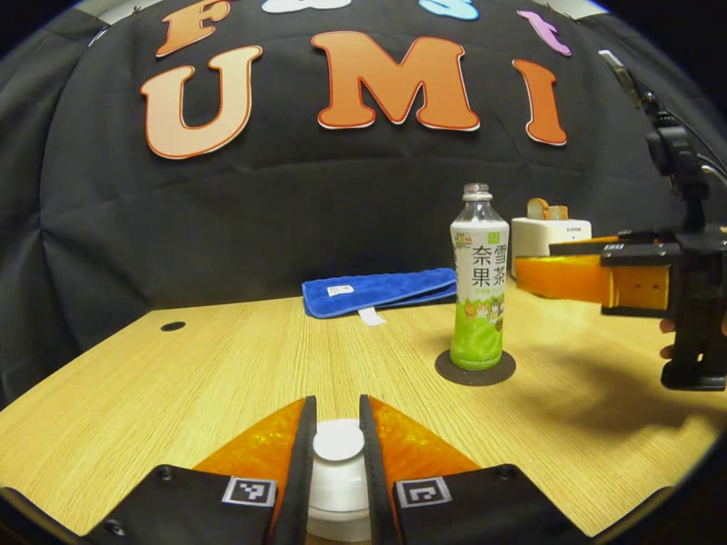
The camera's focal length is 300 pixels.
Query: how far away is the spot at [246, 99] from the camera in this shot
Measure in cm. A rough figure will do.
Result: Roughly 49 cm.
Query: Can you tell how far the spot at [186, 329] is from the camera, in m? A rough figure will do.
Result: Maybe 0.48 m.
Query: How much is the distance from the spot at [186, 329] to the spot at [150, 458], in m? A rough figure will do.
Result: 0.37 m
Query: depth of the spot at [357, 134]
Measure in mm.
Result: About 548 mm.
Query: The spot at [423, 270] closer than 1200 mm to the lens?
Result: yes
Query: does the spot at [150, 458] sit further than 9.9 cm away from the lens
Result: yes
